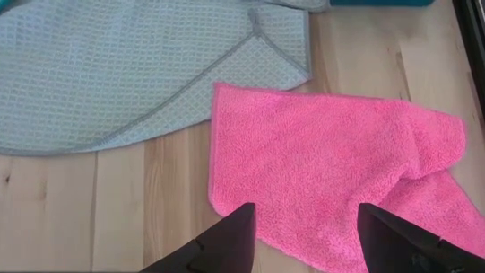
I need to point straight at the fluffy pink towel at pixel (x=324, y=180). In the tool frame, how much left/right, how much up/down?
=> 3.5 cm right, then 6.8 cm down.
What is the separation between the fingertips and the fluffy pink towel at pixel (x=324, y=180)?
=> 20.1 cm.
